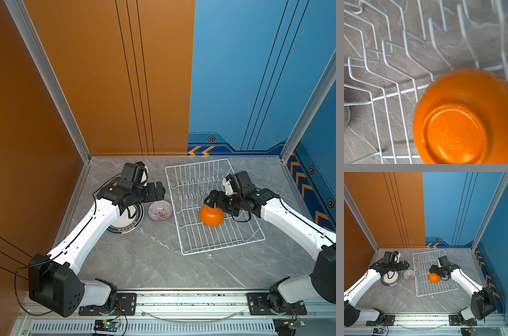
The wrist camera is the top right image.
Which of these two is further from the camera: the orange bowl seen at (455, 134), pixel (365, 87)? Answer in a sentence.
The more distant is pixel (365, 87).
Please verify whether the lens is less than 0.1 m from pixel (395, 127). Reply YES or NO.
NO.
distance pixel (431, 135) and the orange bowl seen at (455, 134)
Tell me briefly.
0.022 m
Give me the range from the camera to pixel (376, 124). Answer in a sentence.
I'd estimate 0.274 m.
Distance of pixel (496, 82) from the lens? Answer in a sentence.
It's about 0.158 m away.
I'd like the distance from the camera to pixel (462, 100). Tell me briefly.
Depth: 0.144 m.
